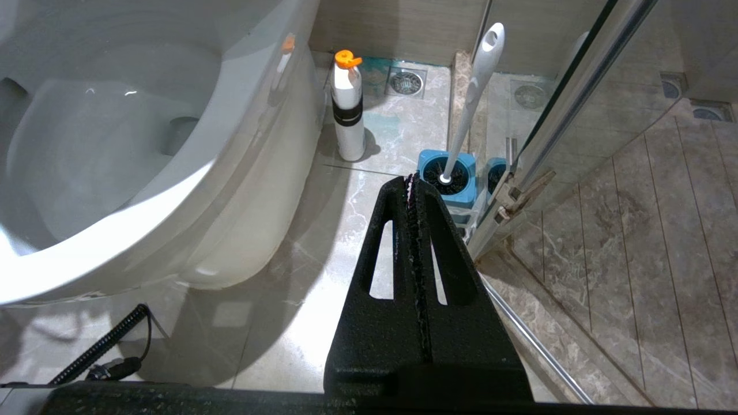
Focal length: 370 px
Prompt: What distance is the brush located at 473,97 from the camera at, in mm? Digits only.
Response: 459

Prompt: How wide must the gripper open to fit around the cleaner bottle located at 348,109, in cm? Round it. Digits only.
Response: 6

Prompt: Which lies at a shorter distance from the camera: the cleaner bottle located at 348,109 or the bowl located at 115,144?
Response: bowl

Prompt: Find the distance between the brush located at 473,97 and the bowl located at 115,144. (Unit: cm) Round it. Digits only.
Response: 53

